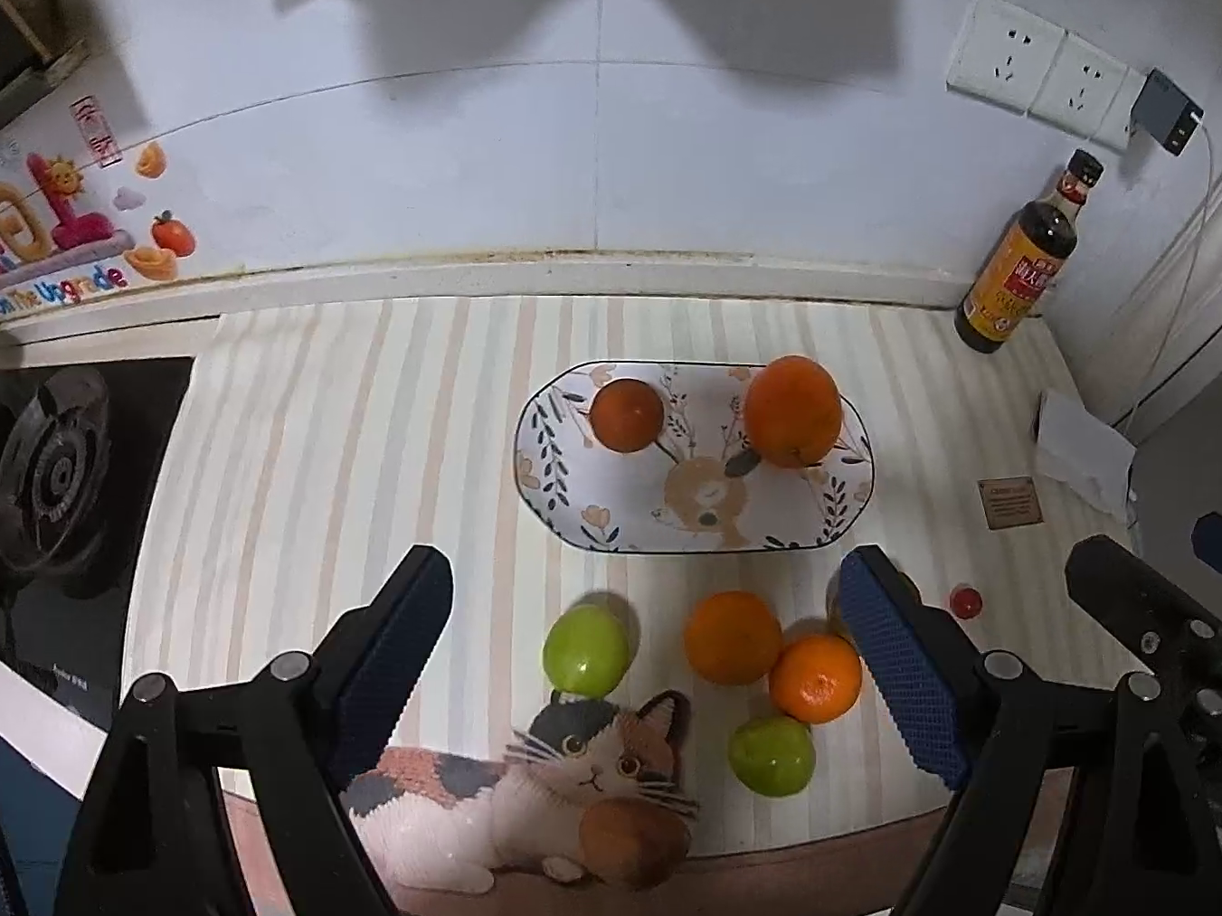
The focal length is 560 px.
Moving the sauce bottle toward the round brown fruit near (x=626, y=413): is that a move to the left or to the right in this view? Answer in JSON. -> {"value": "left"}
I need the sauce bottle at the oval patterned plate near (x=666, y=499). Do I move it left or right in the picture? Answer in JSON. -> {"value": "left"}
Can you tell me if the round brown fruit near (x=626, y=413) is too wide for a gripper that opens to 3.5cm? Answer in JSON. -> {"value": true}
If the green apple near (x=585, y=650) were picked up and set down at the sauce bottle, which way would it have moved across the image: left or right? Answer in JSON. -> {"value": "right"}
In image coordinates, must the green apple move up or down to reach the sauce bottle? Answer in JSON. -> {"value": "up"}
